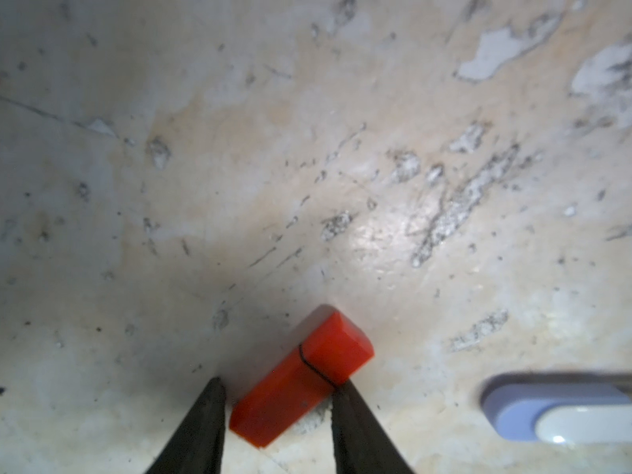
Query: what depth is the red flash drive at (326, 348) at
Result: about 0.083 m
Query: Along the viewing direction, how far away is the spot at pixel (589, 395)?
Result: about 0.103 m
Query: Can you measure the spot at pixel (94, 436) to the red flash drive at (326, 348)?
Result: about 0.098 m
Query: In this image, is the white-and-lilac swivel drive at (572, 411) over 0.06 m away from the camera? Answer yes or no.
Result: yes
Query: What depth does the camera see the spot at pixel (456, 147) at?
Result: about 0.075 m
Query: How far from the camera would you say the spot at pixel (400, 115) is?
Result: about 0.071 m
